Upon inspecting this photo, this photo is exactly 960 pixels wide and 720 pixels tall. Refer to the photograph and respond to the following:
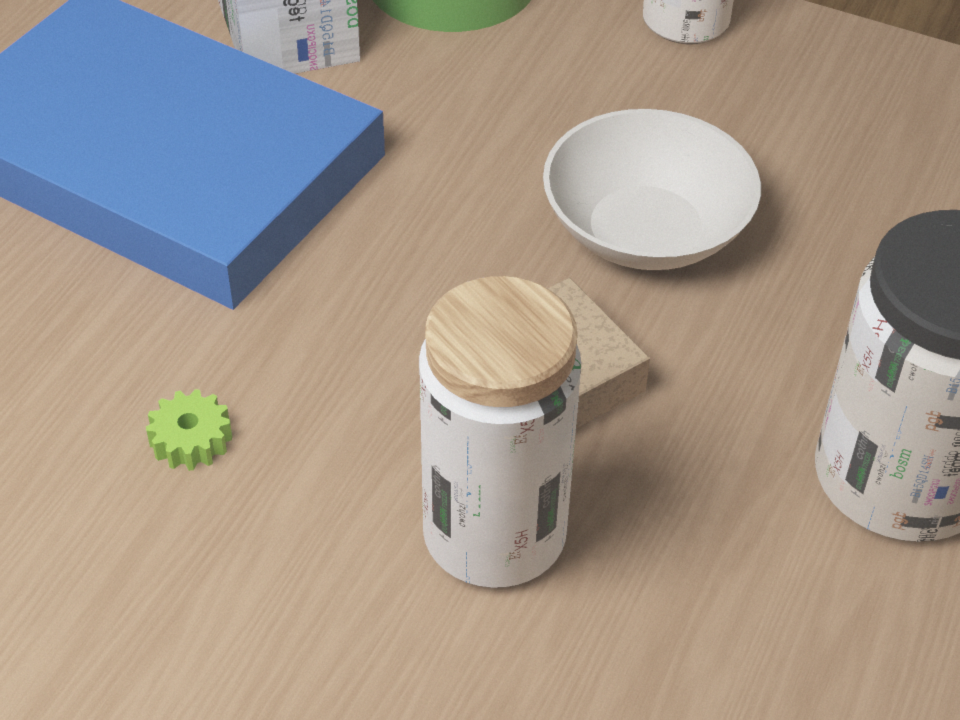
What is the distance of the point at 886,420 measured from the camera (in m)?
0.71

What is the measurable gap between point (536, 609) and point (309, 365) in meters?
0.18

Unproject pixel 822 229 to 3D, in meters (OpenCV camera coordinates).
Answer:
(0.184, -0.070, 0.897)

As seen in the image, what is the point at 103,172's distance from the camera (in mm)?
870

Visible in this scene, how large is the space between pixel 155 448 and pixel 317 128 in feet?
0.69

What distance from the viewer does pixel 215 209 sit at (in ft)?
2.80

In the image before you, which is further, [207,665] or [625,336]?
[625,336]

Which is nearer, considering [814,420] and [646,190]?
[814,420]

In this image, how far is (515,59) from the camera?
0.99m

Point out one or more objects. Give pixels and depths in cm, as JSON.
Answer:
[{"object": "jar", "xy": [498, 429], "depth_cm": 65.3}, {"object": "bowl", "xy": [651, 187], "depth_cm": 91.1}]

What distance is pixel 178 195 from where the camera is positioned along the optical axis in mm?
859

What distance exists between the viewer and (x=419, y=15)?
3.282 feet

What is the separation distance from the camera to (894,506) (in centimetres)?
74.1

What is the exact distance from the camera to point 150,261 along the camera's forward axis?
0.86 meters

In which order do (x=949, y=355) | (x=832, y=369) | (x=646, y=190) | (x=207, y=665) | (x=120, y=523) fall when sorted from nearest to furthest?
(x=949, y=355) < (x=207, y=665) < (x=120, y=523) < (x=832, y=369) < (x=646, y=190)

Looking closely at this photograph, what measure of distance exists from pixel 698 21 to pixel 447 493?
0.41 meters

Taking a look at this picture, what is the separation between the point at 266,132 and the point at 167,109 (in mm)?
58

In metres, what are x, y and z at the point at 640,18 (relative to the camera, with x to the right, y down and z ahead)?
(0.098, -0.208, 1.016)
